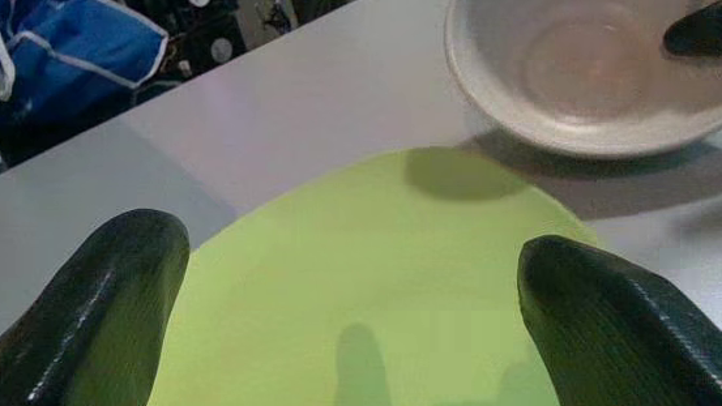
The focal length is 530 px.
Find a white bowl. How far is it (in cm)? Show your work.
Pixel: (560, 16)
Opposite edges: (447, 25), (669, 25)
Span in pixels = 669 - 447 = 222 px
Physical span ≈ 12.2 cm
Depth = focal length * physical span / span in pixels = 530 * 12.2 / 222 = 29.1 cm
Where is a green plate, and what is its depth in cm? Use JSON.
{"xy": [351, 372], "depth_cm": 21.1}
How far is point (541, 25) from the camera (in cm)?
32.5
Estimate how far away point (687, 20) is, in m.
0.274
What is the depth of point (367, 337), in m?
0.224
